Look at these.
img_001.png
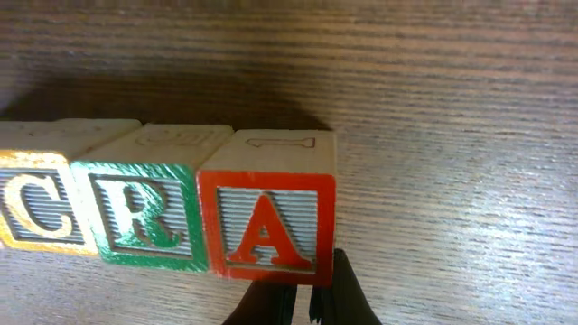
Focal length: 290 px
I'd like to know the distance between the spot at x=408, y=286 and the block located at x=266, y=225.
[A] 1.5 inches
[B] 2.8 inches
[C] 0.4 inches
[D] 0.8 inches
[B]

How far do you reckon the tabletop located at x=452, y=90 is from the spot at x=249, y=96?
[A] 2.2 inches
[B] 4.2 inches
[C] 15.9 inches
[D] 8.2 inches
[A]

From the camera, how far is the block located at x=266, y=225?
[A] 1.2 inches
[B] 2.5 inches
[B]

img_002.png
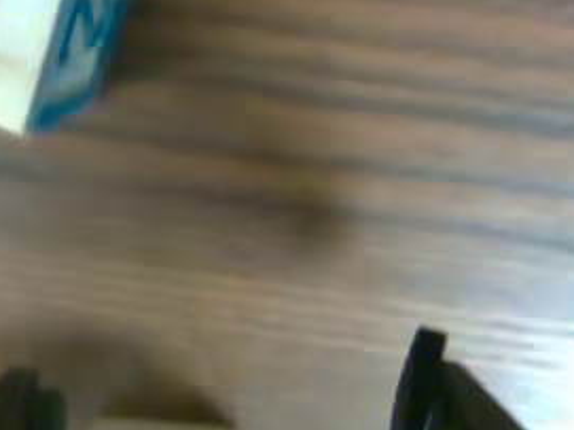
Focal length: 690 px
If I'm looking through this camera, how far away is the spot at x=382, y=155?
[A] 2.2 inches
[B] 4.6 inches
[B]

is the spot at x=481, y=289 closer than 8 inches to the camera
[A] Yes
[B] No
[A]

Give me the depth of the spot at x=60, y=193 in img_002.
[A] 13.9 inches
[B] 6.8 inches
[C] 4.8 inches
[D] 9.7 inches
[C]

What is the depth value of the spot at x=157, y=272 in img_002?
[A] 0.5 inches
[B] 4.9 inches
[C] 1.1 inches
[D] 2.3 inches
[B]

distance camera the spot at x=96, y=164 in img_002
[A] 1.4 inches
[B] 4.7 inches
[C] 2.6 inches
[B]

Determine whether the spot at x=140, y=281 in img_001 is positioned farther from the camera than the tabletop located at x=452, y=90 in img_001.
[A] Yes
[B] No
[A]

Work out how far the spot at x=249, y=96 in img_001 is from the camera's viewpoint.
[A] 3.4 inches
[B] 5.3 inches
[A]

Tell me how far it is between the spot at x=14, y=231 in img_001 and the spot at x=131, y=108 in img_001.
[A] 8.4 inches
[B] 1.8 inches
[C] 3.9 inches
[B]

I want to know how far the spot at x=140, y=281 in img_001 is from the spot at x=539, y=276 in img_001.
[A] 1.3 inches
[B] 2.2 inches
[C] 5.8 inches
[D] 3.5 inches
[C]

